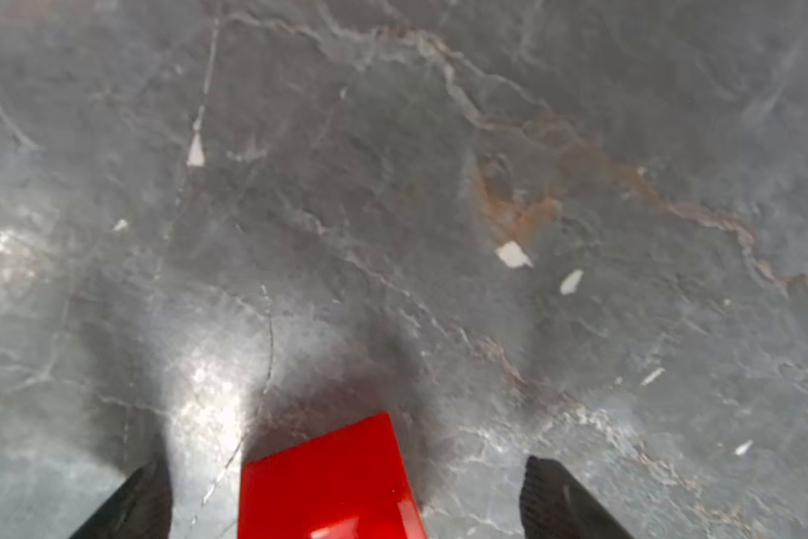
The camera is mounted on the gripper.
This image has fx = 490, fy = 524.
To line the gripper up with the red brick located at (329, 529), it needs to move 0.3 centimeters left.
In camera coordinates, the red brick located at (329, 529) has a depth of 8.0 centimeters.
